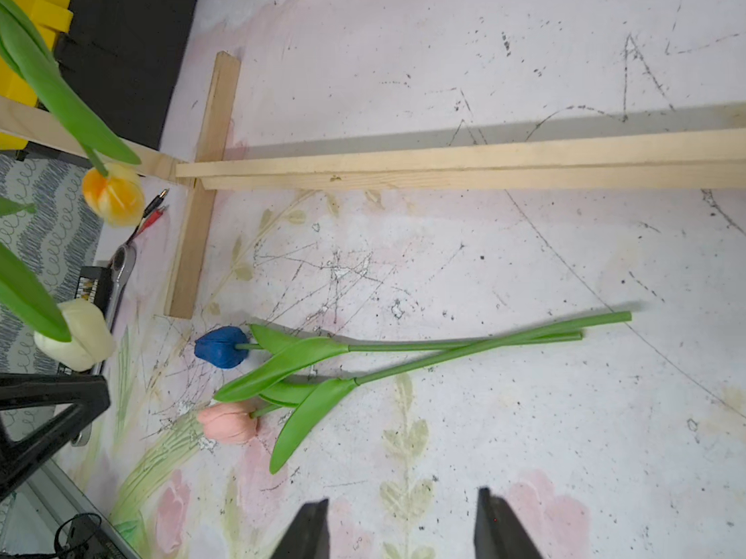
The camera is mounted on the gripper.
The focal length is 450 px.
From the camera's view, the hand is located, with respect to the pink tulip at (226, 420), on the right.
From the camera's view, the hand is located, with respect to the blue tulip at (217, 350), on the right.
